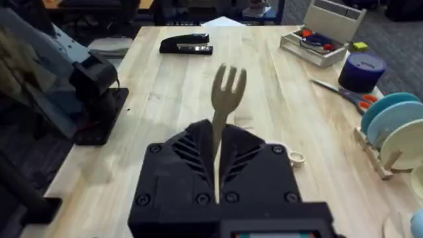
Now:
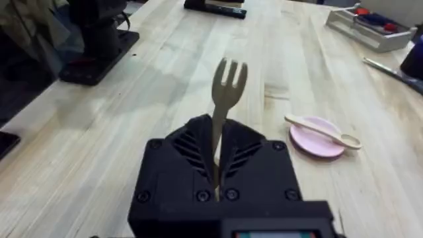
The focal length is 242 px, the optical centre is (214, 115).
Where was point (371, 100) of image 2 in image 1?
[315, 116]
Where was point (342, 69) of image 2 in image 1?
[293, 91]
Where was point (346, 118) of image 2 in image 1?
[296, 136]
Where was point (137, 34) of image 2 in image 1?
[127, 89]
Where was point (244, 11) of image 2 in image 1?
[211, 47]
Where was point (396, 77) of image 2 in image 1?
[335, 91]
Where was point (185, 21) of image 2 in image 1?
[163, 67]
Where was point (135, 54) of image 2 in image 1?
[129, 109]
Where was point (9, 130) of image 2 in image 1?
[51, 195]
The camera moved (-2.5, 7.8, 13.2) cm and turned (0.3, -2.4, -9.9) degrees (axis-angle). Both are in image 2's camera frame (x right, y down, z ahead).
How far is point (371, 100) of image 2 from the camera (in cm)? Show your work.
Match in image 1: (315, 116)
Lens distortion: small
Without the rotation = (315, 116) rotated by (-0.3, 2.4, 9.9) degrees = (325, 136)
Parallax in x = 325 - 371 = -46 px
Pixels from centre = 325 - 214 = 111 px
Depth = (focal length * move right - pixels from centre * move ahead) / parallax = (242 * (-2.5) - 111 * 13.2) / (-46) = (-605 - 1465.2) / (-46) = -2070.2 / (-46) = 45.0 cm
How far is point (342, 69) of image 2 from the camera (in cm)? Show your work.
Match in image 1: (293, 91)
Lens distortion: small
Without the rotation = (293, 91) rotated by (-0.3, 2.4, 9.9) degrees = (307, 107)
Parallax in y = 107 - 69 = 38 px
Pixels from centre = 107 - 115 = -8 px
Depth = (focal length * move down - pixels from centre * move ahead) / parallax = (242 * 7.8 - (-8) * 13.2) / 38 = (1887.6 - (-105.6)) / 38 = 1993.2 / 38 = 52.5 cm
